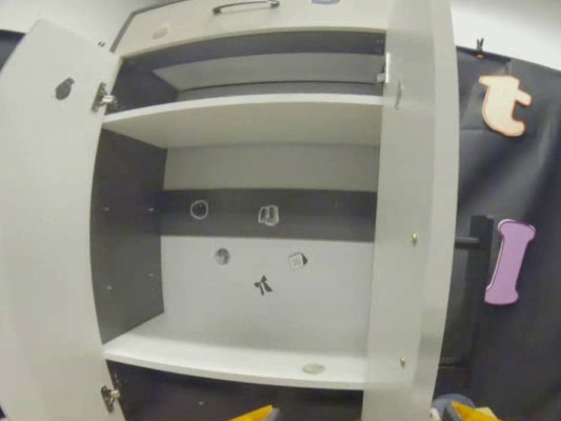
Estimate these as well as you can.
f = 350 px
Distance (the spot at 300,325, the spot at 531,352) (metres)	0.85
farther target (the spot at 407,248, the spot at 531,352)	spot at 531,352
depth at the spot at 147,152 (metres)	0.70
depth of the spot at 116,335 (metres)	0.58
